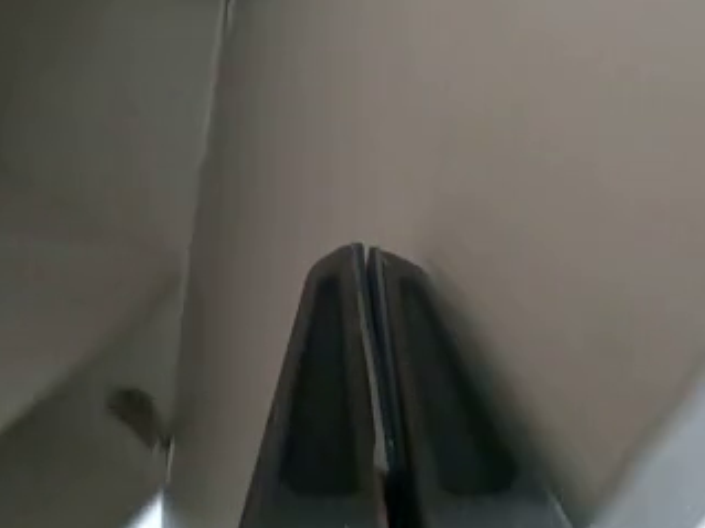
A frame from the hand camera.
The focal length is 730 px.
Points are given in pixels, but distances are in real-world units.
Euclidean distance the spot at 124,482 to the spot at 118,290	238 mm
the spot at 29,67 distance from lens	458 mm
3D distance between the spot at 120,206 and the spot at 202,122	101 mm
